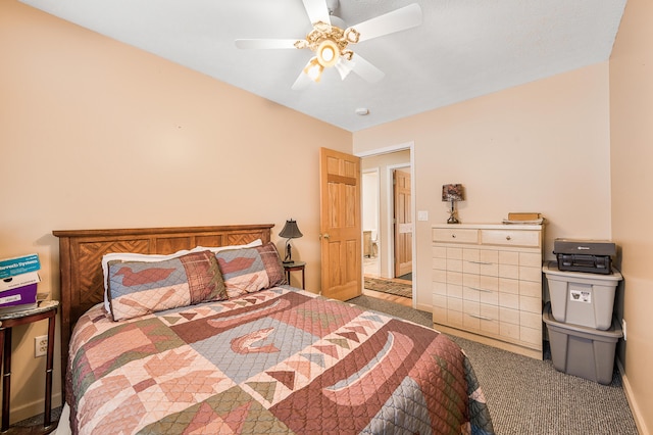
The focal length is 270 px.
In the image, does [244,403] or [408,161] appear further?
[408,161]

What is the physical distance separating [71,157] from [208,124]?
1021mm

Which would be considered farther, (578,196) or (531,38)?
(578,196)

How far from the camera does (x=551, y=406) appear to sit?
1.66m

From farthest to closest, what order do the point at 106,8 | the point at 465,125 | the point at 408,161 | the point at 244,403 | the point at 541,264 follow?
the point at 408,161, the point at 465,125, the point at 541,264, the point at 106,8, the point at 244,403

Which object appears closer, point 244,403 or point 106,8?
point 244,403

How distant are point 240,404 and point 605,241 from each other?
257cm

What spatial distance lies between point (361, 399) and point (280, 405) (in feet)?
0.85

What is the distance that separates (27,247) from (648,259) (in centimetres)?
349

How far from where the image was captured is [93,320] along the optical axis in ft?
5.01

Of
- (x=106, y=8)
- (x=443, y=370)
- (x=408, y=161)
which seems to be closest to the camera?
(x=443, y=370)

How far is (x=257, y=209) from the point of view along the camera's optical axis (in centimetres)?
283

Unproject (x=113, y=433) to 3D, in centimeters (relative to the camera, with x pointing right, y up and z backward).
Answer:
(-59, -60, -74)

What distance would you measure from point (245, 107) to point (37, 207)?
178 centimetres

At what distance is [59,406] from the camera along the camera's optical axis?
171 cm

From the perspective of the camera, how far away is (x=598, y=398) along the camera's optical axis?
1.71m

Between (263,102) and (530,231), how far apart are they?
2.81m

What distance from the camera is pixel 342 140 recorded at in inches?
153

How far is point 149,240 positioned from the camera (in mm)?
2053

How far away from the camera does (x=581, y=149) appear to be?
7.63 feet

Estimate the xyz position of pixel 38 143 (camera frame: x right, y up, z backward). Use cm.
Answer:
(-180, 46, -166)

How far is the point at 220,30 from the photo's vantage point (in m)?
1.84

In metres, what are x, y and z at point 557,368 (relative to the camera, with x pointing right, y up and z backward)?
(1.77, -1.15, -2.03)
